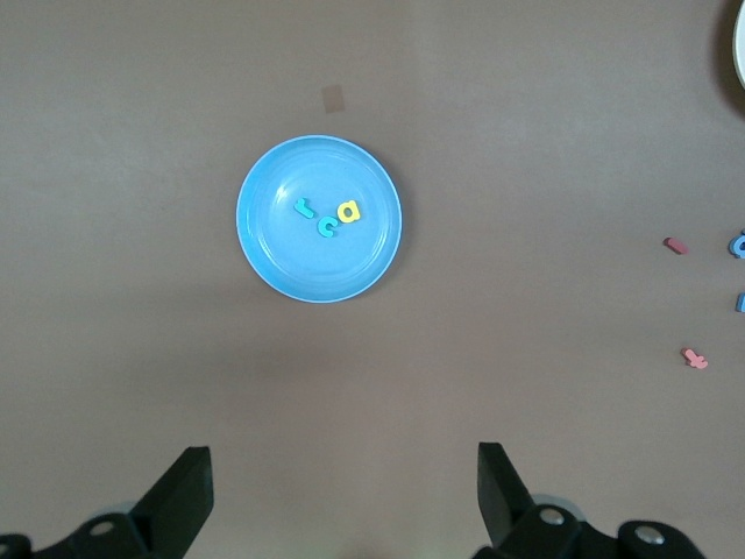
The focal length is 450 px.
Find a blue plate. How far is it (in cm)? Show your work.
Pixel: (281, 250)
Edge pixels: (319, 135), (319, 302)
Span in the image = 302 − 135 = 167 px
Physical span ≈ 19.8 cm
Distance from the camera = focal length × physical span ÷ span in the image = 450 × 19.8 ÷ 167 = 53.4 cm
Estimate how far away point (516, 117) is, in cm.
52.4
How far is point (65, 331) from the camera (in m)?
0.60
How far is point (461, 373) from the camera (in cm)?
58.8
